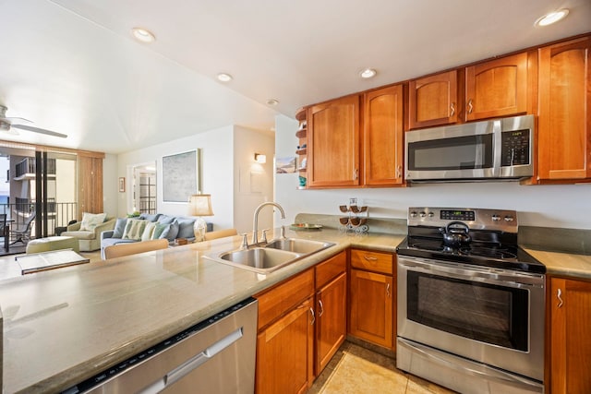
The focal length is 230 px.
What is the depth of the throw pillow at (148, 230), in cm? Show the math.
Endpoints: (151, 221), (145, 241)
True size ~ 35.9 cm
Apparent size = sqrt((151 - 145)**2 + (241 - 221)**2) = 21 px
Depth = focal length * true size / apparent size = 230 * 35.9 / 21 = 393.2 cm
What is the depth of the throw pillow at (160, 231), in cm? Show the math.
Endpoints: (153, 230), (169, 230)
True size ~ 28.3 cm
Apparent size = 169 - 153 = 16 px
Depth = focal length * true size / apparent size = 230 * 28.3 / 16 = 406.8 cm
